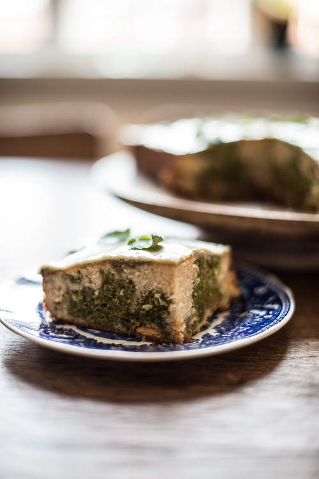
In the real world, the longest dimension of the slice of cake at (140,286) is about 10.5 centimetres.
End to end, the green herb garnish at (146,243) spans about 2.0 centimetres.
